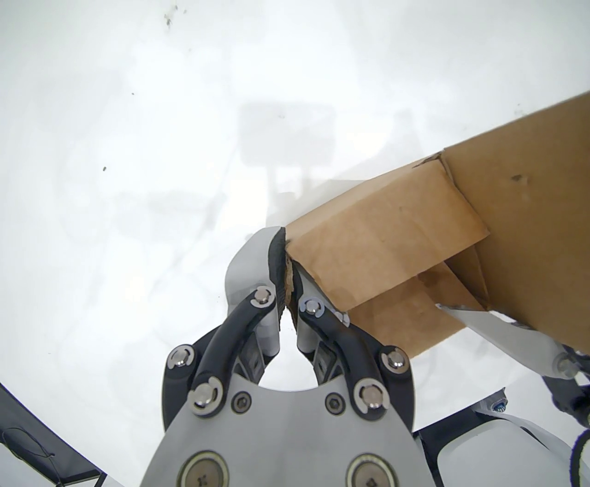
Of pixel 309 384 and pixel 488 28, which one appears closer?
pixel 488 28

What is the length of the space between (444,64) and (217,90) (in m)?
0.163

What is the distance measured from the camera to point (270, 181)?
167 millimetres

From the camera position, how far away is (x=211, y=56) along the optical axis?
0.143 m

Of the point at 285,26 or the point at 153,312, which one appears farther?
the point at 153,312

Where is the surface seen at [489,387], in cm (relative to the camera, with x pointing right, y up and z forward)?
(23.8, -16.3, 23.9)

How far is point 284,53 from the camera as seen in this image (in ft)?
0.472

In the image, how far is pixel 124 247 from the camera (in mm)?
177

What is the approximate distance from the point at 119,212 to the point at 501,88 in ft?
1.030

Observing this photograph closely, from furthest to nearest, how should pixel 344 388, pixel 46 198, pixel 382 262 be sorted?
pixel 46 198
pixel 382 262
pixel 344 388

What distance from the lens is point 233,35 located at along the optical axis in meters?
0.139

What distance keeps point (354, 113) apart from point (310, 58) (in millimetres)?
47

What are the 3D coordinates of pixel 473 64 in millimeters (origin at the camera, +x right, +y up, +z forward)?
(138, 137, 147)

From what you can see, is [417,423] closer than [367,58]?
No

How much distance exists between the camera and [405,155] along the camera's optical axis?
0.542 feet

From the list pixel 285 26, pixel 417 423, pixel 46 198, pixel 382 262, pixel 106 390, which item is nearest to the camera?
pixel 382 262

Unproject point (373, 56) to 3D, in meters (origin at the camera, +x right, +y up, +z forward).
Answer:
(0.060, 0.134, 0.146)

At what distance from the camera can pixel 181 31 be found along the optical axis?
0.137 m

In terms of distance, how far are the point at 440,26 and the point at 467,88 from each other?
4.8 cm

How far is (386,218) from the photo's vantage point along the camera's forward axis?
0.097 m

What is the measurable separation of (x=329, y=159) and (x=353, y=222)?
8.4 centimetres

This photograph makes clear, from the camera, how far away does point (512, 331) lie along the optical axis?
82 millimetres

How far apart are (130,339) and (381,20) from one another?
1.076 ft
